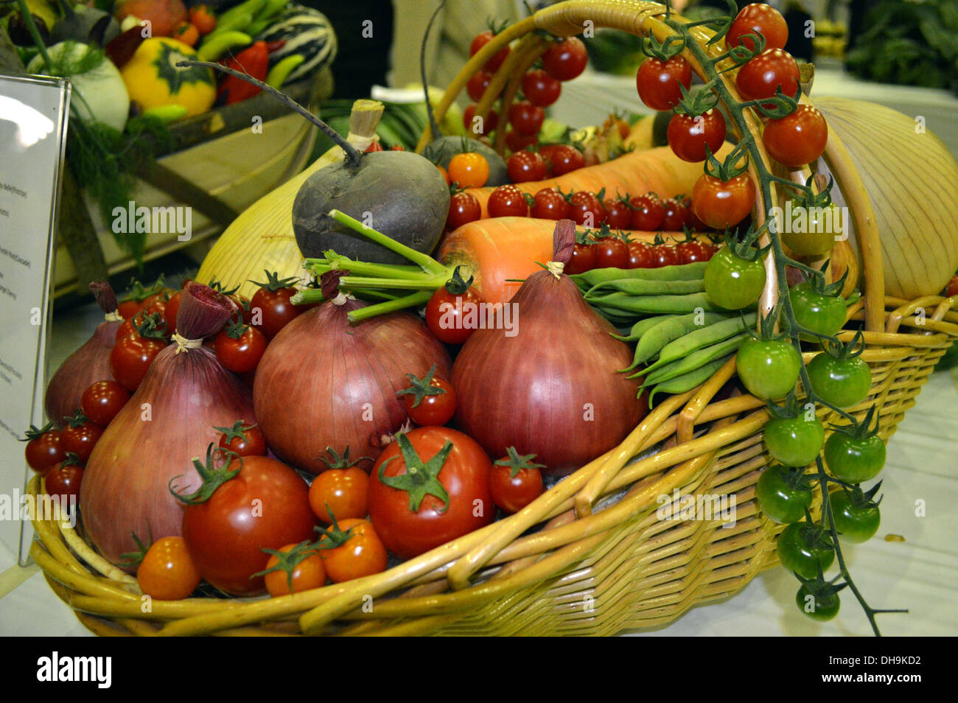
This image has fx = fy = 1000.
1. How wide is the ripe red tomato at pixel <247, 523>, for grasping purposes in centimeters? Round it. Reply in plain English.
It measures about 7 cm.
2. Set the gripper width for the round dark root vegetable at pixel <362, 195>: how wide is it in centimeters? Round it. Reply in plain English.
Close to 8 cm.
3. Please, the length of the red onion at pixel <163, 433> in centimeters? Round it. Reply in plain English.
Roughly 15 cm.
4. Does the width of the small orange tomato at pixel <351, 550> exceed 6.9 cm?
no
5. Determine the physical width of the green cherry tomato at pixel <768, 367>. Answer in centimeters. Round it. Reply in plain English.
3 cm or so.
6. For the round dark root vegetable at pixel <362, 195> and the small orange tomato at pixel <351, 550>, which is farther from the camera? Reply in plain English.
The round dark root vegetable is farther.
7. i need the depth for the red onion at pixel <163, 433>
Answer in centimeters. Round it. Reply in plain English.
About 52 cm.
